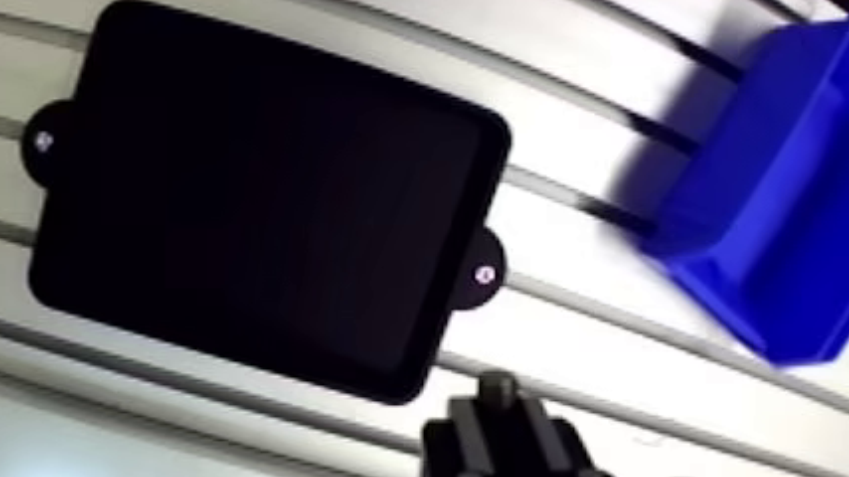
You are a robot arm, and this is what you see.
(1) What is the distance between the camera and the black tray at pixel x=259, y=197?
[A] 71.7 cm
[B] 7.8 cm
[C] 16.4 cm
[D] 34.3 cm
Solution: [D]
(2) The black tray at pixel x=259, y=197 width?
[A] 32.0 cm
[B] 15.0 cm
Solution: [B]
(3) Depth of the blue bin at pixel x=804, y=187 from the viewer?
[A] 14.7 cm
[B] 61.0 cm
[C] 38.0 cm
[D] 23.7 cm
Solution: [C]
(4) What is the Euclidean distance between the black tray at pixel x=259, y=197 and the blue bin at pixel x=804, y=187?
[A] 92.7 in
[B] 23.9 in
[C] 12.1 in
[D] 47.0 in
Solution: [C]
